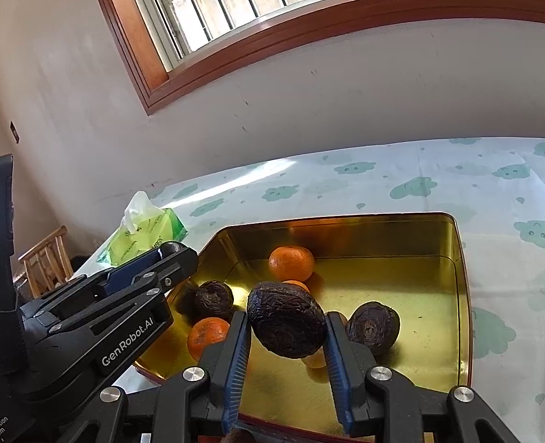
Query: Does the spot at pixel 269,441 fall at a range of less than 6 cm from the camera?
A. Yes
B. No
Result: B
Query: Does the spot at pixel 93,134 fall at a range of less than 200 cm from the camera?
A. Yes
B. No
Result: A
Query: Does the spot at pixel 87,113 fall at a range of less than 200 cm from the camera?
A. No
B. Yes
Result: B
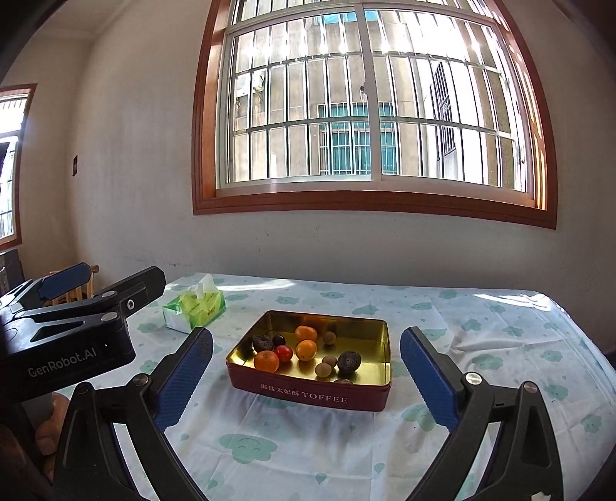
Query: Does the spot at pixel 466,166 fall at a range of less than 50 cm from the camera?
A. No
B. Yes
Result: A
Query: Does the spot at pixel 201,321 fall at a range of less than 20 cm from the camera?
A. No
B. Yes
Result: A
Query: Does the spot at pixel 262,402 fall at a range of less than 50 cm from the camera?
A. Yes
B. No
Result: A
